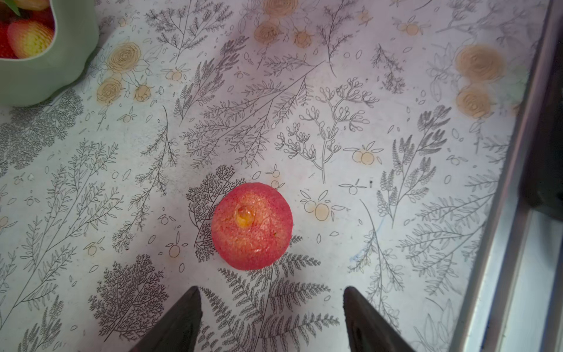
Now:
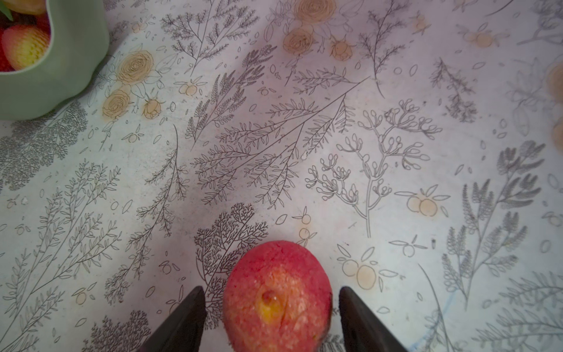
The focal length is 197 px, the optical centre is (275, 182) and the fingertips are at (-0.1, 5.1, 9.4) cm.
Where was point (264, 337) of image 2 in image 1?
[240, 234]
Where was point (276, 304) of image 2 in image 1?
[248, 215]
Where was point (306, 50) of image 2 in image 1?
[273, 39]
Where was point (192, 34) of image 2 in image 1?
[174, 27]
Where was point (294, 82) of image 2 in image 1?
[264, 66]
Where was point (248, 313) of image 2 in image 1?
[228, 222]
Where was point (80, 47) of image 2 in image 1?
[77, 39]
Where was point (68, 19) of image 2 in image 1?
[68, 15]
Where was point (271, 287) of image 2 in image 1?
[244, 203]
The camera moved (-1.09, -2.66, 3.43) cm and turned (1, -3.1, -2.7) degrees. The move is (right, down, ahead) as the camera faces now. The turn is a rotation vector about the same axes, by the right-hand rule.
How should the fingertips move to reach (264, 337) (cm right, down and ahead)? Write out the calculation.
In image 1: (240, 234)
Lens distortion: small
Without the rotation = (240, 234) rotated by (-1, 3.1, 2.7) degrees = (248, 236)
Parallax in y = 236 - 337 = -101 px
Pixels from centre = 236 - 182 = 54 px
Depth = (focal length * move down - pixels from centre * move ahead) / parallax = (197 * (-2.66) - 54 * 3.43) / (-101) = (-524.02 - 185.22) / (-101) = -709.24 / (-101) = 7.0 cm
Right of the camera ~ -0.4 cm
Down from the camera ~ 5.2 cm
Offset = (right, down, depth) - fingertips = (-0.4, 5.2, 7.0) - (-0.1, 5.1, 9.4) = (-0.3, 0.1, -2.4) cm
Would closing now pinch that exact spot? yes
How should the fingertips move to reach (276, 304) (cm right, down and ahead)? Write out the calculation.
In image 1: (248, 215)
Lens distortion: small
Without the rotation = (248, 215) rotated by (-1, 3.1, 2.7) degrees = (257, 217)
Parallax in y = 217 - 304 = -87 px
Pixels from centre = 217 - 182 = 35 px
Depth = (focal length * move down - pixels from centre * move ahead) / parallax = (197 * (-2.66) - 35 * 3.43) / (-87) = (-524.02 - 120.05) / (-87) = -644.07 / (-87) = 7.4 cm
Right of the camera ~ 0.1 cm
Down from the camera ~ 4.3 cm
Offset = (right, down, depth) - fingertips = (0.1, 4.3, 7.4) - (-0.1, 5.1, 9.4) = (0.2, -0.8, -2.0) cm
Would closing now pinch that exact spot? maybe
